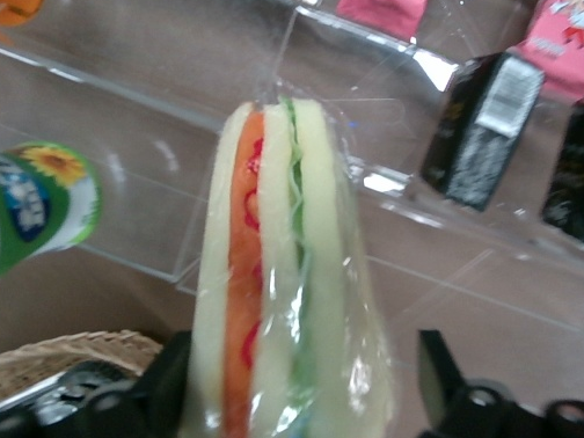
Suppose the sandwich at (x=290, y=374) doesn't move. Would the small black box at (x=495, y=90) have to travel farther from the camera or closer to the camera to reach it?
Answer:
closer
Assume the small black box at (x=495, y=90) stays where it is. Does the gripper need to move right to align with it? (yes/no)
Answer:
Yes
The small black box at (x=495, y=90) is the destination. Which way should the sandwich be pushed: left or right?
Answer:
right
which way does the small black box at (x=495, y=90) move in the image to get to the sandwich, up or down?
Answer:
down
